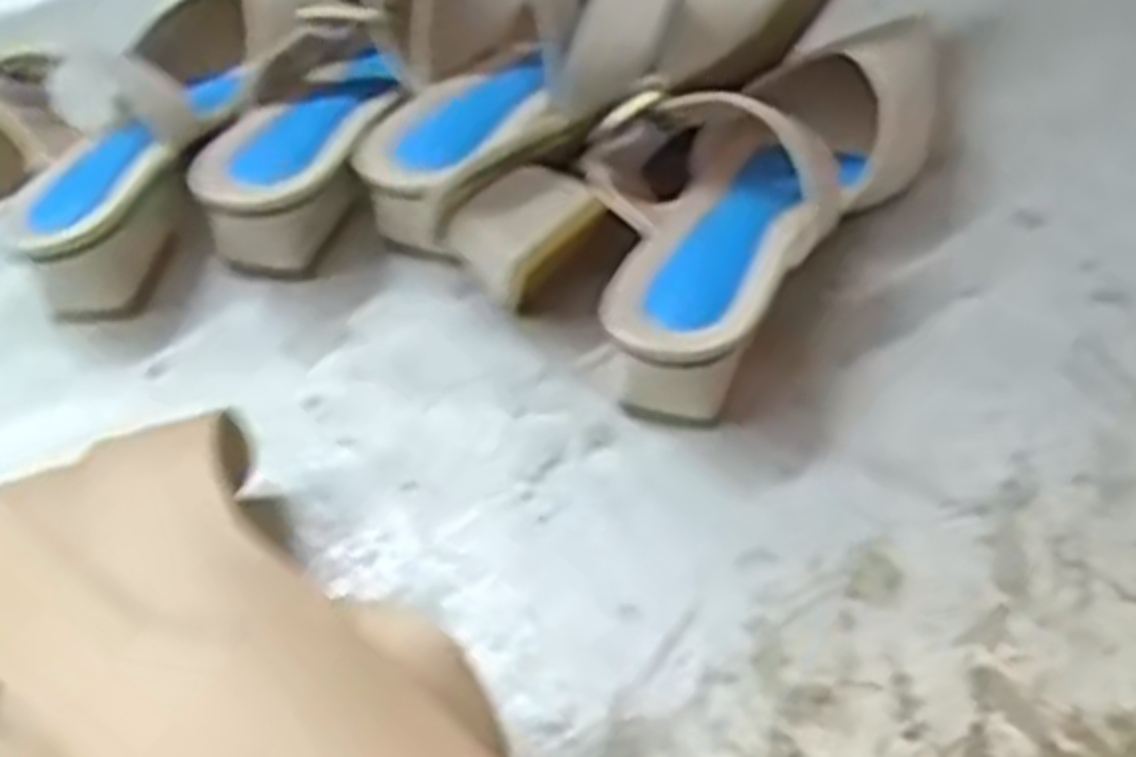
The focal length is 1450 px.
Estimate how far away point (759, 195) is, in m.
0.559
